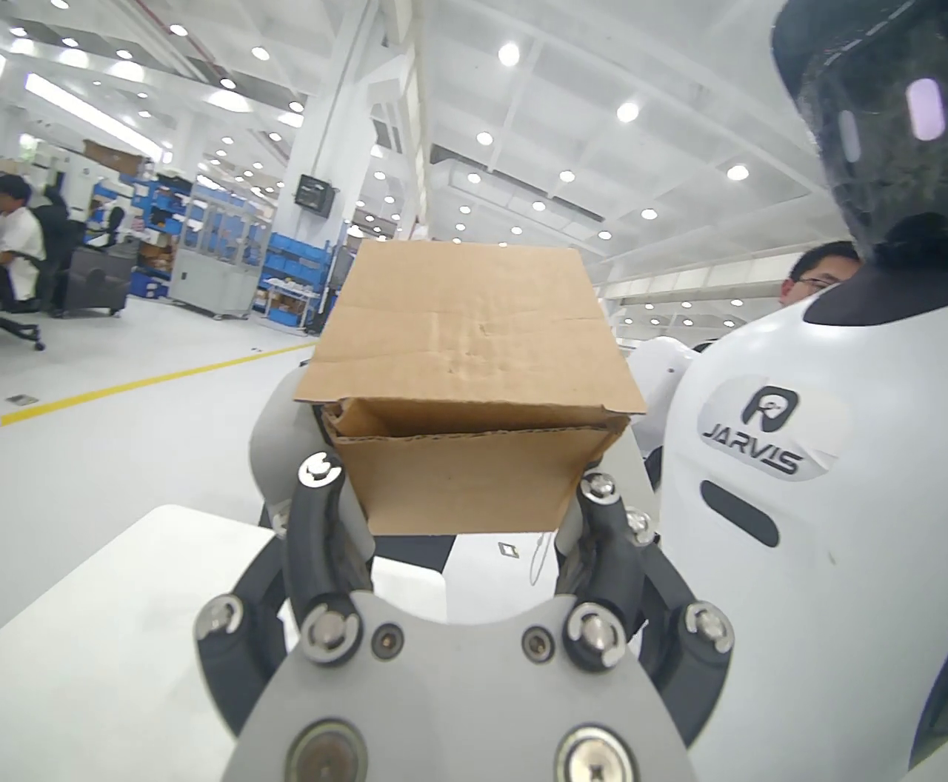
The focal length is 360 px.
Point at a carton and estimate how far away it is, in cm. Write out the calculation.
Position in the image: (466, 348)
Endpoints: (295, 390), (634, 384)
Apparent span = sqrt((634 - 295)^2 + (390 - 384)^2) = 339 px
Real span: about 8.0 cm
Distance from the camera = focal length * real span / apparent span = 360 * 8.0 / 339 = 8.5 cm
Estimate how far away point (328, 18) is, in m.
4.867
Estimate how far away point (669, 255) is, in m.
7.095
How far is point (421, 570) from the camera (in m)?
0.762
